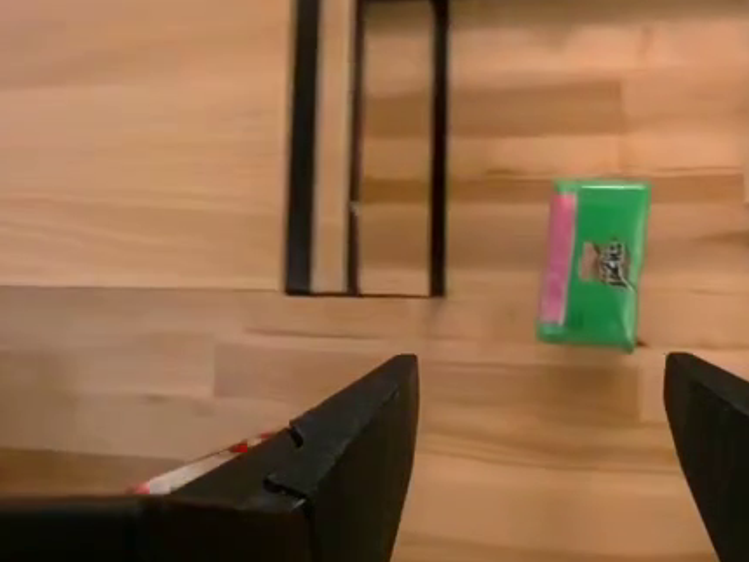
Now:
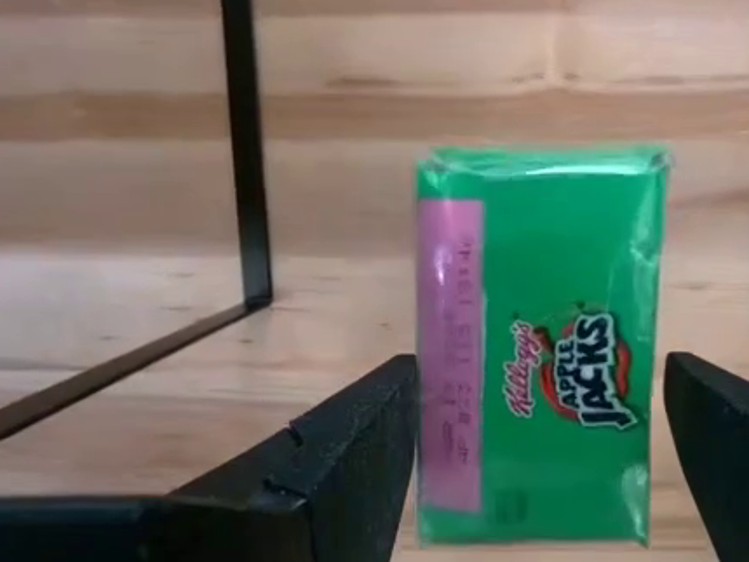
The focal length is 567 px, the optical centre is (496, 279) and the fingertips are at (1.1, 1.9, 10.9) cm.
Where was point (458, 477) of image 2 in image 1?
[556, 305]
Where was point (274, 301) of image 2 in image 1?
[446, 297]
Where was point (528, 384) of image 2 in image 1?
[588, 268]
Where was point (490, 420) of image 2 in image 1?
[572, 282]
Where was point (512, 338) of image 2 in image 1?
[585, 248]
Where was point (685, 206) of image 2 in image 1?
[698, 241]
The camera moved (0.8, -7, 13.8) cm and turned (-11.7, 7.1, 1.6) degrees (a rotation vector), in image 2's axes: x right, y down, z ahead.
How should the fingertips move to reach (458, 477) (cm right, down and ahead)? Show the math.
In image 1: (556, 305)
Lens distortion: small
With the camera's turn undone = (556, 305) rotated by (11.7, -7.1, -1.6) degrees = (485, 188)
Shift in y = 188 - 477 = -289 px
Pixels from centre = 188 - 279 = -91 px
Depth = (focal length × move down - pixels from centre × move ahead) / shift = (567 × (-7) - (-91) × 13.8) / (-289) = (-3969 - (-1255.8)) / (-289) = -2713.2 / (-289) = 9.4 cm
Right of the camera = (x - centre x) × depth / focal length = (458 - 496) × 9.4 / 567 = -0.6 cm
Down from the camera = (y - centre y) × depth / focal length = (477 - 279) × 9.4 / 567 = 3.3 cm
Offset = (right, down, depth) - fingertips = (-0.6, 3.3, 9.4) - (1.1, 1.9, 10.9) = (-1.7, 1.4, -1.5) cm
Between the fingers? yes
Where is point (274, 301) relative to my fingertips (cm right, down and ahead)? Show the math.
In image 1: (446, 297)
Lens distortion: small
With the camera's turn undone = (446, 297) rotated by (11.7, -7.1, -1.6) degrees = (371, 182)
Shift in y = 182 - 301 = -119 px
Pixels from centre = 182 - 279 = -97 px
Depth = (focal length × move down - pixels from centre × move ahead) / shift = (567 × (-7) - (-97) × 13.8) / (-119) = (-3969 - (-1338.6)) / (-119) = -2630.4 / (-119) = 22.1 cm
Right of the camera = (x - centre x) × depth / focal length = (274 - 496) × 22.1 / 567 = -8.7 cm
Down from the camera = (y - centre y) × depth / focal length = (301 - 279) × 22.1 / 567 = 0.9 cm
Offset = (right, down, depth) - fingertips = (-8.7, 0.9, 22.1) - (1.1, 1.9, 10.9) = (-9.8, -1.0, 11.2) cm
Between the fingers? no
